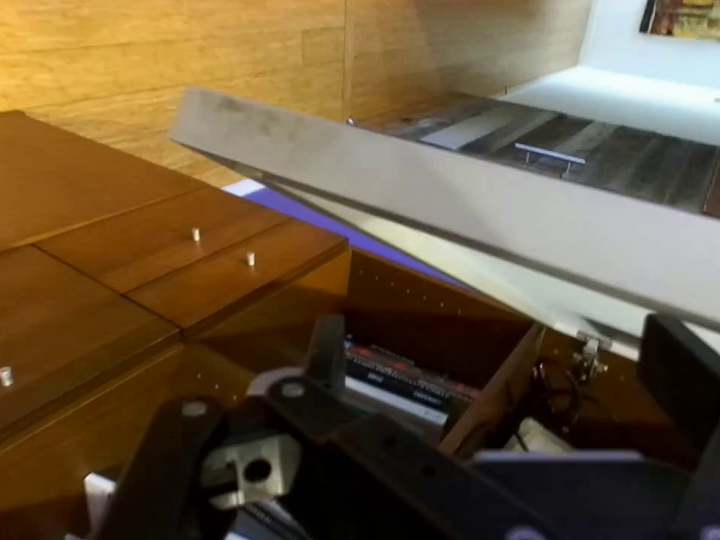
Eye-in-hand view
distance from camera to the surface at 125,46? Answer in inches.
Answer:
In camera coordinates, the surface at 125,46 has a depth of 61 inches.
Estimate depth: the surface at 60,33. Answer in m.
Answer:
The depth of the surface at 60,33 is 1.40 meters.
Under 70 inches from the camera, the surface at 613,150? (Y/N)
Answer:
N
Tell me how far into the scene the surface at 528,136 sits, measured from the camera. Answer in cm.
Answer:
In this image, the depth of the surface at 528,136 is roughly 263 centimeters.
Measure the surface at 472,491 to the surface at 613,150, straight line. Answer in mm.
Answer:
Measured point to point, the surface at 472,491 and the surface at 613,150 are 2806 millimeters apart.
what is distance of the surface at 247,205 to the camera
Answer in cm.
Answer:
The surface at 247,205 appears at a camera distance of 100 centimeters.
